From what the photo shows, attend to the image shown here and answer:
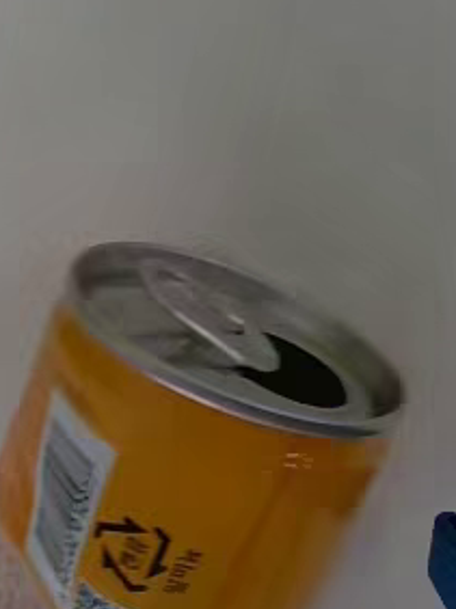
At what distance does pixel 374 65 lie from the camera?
0.140 metres

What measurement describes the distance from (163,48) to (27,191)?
3.7 cm

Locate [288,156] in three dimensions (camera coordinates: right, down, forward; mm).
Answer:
(10, -25, 147)

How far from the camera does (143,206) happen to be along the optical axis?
15.4 centimetres

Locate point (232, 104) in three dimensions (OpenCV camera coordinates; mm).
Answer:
(1, -34, 146)

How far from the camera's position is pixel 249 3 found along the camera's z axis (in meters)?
0.141

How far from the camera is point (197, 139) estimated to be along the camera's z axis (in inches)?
5.87

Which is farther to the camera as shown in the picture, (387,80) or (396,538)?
(396,538)

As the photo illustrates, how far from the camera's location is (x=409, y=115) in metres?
0.141

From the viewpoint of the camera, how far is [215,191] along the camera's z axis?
15.1cm

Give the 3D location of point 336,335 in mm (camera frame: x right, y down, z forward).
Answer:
(18, 5, 152)

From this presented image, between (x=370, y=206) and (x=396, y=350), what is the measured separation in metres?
0.026

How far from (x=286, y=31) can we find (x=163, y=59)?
21 millimetres

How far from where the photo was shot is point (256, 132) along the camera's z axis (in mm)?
147

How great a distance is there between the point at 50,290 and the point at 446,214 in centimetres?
7.3

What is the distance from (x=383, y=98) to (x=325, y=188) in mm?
17

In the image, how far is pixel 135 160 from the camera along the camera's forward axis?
0.152 meters

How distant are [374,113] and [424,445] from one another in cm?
5.9

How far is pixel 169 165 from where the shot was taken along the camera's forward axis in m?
0.151
